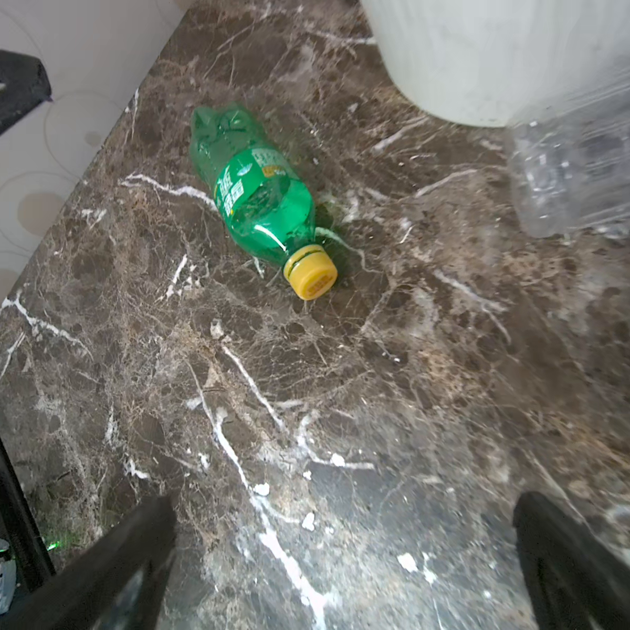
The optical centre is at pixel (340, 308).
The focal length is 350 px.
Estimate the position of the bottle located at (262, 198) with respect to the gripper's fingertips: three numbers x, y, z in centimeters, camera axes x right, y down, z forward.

(-5.2, -11.9, 13.3)

